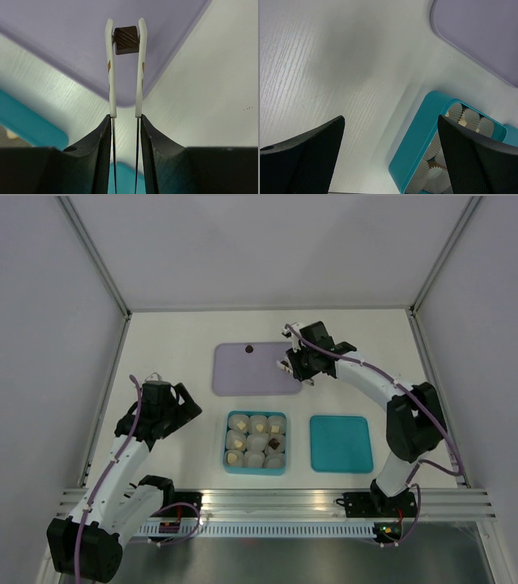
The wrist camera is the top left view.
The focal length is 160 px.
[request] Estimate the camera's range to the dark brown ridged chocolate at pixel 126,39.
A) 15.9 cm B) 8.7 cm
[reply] A) 15.9 cm
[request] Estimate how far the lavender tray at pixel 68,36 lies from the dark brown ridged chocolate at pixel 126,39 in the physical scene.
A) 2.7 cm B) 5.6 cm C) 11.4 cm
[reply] C) 11.4 cm
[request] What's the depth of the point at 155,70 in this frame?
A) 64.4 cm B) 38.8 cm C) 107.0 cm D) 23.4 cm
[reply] D) 23.4 cm
